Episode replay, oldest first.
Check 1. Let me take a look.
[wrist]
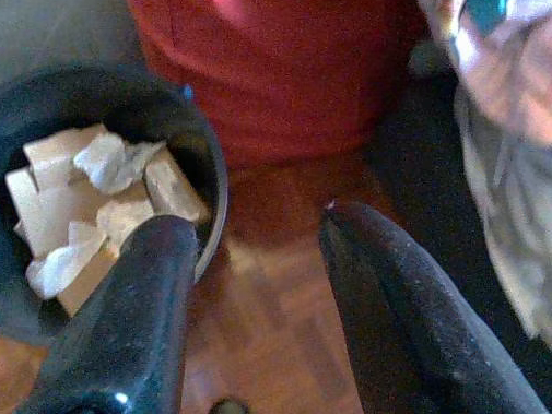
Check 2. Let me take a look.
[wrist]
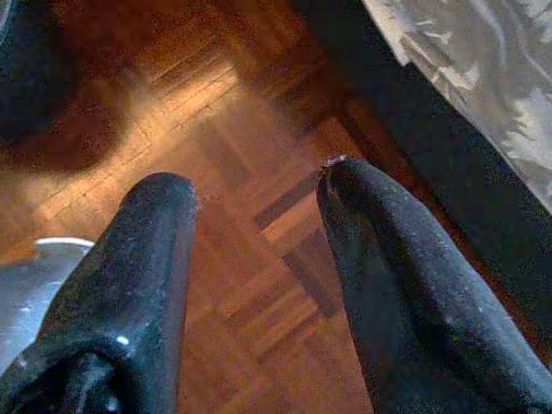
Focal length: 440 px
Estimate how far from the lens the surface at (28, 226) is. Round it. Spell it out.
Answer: Sixty-one centimetres
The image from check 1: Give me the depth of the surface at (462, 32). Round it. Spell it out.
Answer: Thirty-nine centimetres
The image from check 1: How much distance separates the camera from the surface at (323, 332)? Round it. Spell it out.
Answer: Sixty-nine centimetres
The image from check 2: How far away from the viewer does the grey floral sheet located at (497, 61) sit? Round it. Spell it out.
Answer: Forty-two centimetres
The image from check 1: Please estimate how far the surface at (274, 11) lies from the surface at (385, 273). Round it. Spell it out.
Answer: Forty-four centimetres
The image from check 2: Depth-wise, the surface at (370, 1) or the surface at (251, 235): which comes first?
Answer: The surface at (370, 1)
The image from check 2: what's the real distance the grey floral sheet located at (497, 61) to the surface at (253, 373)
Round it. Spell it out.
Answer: Fifty-two centimetres
